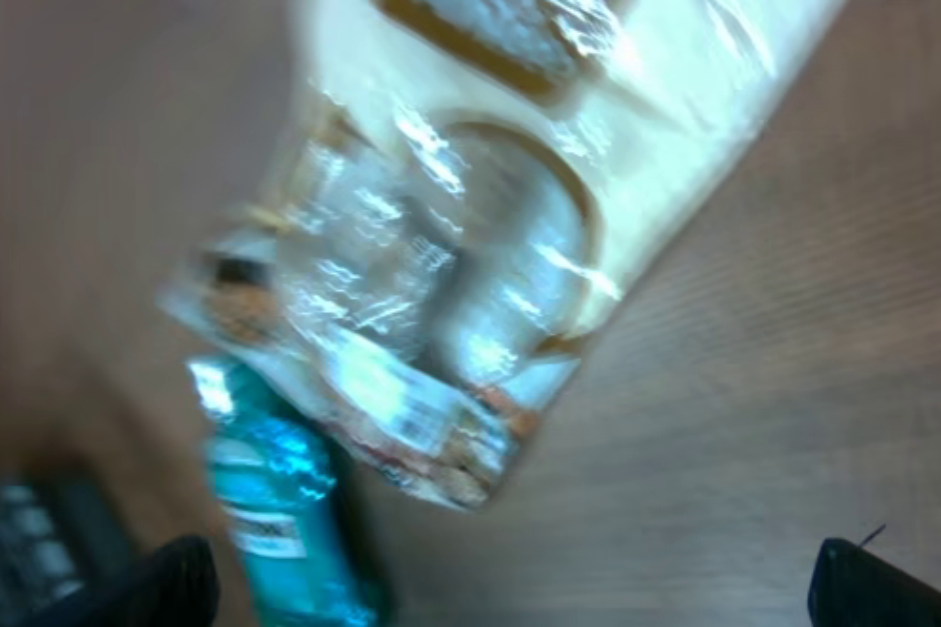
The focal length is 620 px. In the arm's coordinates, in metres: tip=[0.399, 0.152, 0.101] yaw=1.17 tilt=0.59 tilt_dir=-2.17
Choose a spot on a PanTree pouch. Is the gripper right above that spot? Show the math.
PanTree pouch: at (522, 132)
Spot straight below the gripper: (717, 365)
Error right in the picture ~ -0.065 m
Error up in the picture ~ 0.065 m
Picture right, in the arm's axes = (cos(yaw), sin(yaw)) = (cos(1.17), sin(1.17)) = (0.390, 0.921)
Picture up, in the arm's axes = (-sin(yaw), cos(yaw)) = (-0.921, 0.390)
Move = error right * picture right + error up * picture up = -0.065 * (0.390, 0.921) + 0.065 * (-0.921, 0.390) = (-0.085, -0.035) m
Target = tip + move = (0.399, 0.152) + (-0.085, -0.035) = (0.314, 0.117) m
Length of the move = sqrt((-0.085)**2 + (-0.035)**2) = 0.092 m
Lined up (within 0.02 m)? 0.092 >= 0.02, so no
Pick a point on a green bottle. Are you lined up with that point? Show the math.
Green bottle: at (273, 477)
Spot straight below the gripper: (717, 365)
Error right in the picture ~ -0.188 m
Error up in the picture ~ -0.089 m
Picture right, in the arm's axes = (cos(yaw), sin(yaw)) = (cos(1.17), sin(1.17)) = (0.390, 0.921)
Picture up, in the arm's axes = (-sin(yaw), cos(yaw)) = (-0.921, 0.390)
Move = error right * picture right + error up * picture up = -0.188 * (0.390, 0.921) + (-0.089) * (-0.921, 0.390) = (0.009, -0.208) m
Target = tip + move = (0.399, 0.152) + (0.009, -0.208) = (0.408, -0.056) m
Length of the move = sqrt(0.009**2 + (-0.208)**2) = 0.208 m
Lined up (within 0.02 m)? 0.208 >= 0.02, so no
